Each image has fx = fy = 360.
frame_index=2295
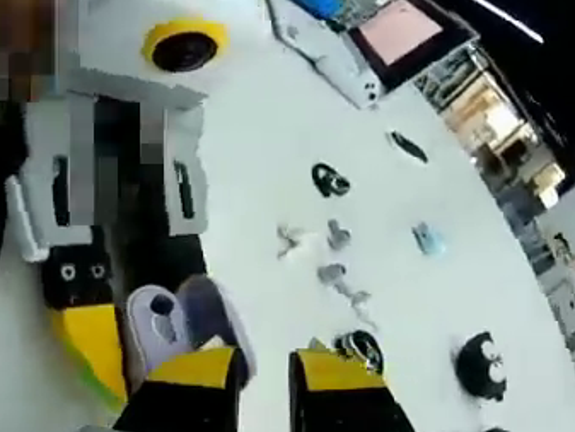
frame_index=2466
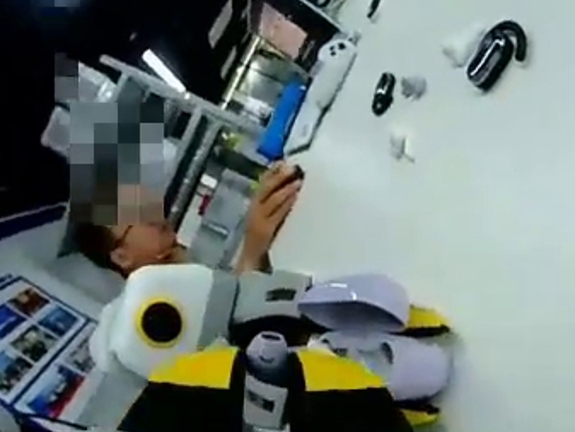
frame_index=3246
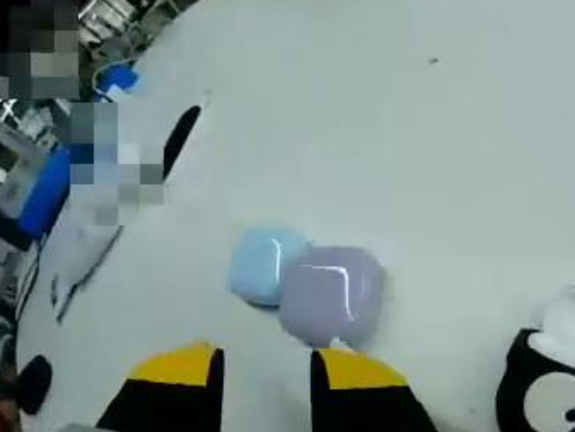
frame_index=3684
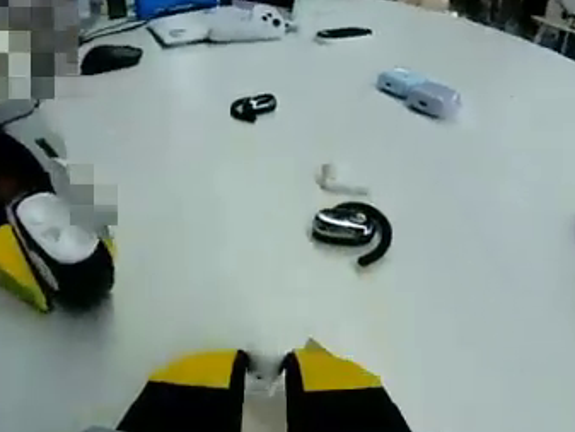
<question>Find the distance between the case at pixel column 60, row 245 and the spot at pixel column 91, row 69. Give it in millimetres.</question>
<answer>432 mm</answer>
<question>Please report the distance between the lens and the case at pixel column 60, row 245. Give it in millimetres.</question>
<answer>131 mm</answer>
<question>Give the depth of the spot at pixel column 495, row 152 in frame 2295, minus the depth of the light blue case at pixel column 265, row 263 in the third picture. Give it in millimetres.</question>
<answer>4887 mm</answer>
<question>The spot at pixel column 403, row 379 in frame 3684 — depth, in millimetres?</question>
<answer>129 mm</answer>
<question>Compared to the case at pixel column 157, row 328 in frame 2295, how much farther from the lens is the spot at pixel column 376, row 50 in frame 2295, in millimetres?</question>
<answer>615 mm</answer>
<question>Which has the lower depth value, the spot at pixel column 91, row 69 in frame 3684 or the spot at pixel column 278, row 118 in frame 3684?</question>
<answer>the spot at pixel column 278, row 118 in frame 3684</answer>
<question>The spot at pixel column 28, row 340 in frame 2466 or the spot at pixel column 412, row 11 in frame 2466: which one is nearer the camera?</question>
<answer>the spot at pixel column 412, row 11 in frame 2466</answer>
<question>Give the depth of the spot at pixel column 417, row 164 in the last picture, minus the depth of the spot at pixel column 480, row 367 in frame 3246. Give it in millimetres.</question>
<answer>130 mm</answer>
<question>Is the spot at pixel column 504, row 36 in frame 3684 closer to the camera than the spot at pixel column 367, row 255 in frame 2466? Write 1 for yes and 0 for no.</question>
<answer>0</answer>
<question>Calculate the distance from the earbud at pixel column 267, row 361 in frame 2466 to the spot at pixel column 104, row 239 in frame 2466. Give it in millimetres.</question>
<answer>827 mm</answer>
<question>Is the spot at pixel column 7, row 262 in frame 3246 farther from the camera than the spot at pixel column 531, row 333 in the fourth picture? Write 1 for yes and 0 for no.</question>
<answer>1</answer>
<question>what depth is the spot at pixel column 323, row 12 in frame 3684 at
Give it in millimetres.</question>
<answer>831 mm</answer>
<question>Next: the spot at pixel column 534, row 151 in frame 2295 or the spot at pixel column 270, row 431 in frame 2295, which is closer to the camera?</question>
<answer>the spot at pixel column 270, row 431 in frame 2295</answer>
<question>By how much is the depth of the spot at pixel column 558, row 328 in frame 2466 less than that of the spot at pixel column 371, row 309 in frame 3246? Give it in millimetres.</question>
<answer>79 mm</answer>
